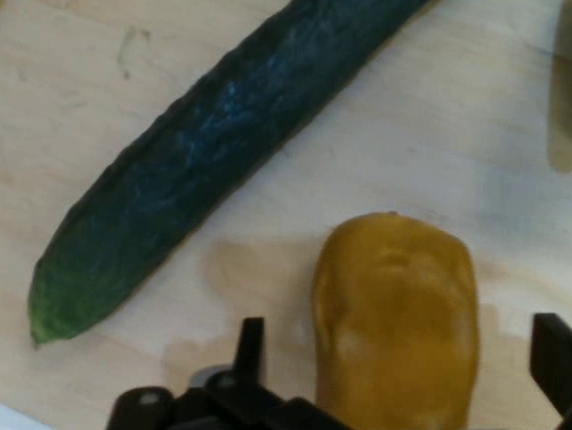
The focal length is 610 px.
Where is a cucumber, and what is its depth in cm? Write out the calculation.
Location: (216, 135)
Edge pixels: (175, 102), (247, 176)
Size in pixels = √((247 - 175)² + (176 - 102)²) = 103 px
Real size ≈ 3.8 cm
Distance from the camera = focal length × real size / size in pixels = 610 × 3.8 / 103 = 22.5 cm
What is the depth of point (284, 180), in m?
0.250
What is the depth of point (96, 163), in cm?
26.1
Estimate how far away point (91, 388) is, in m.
0.256
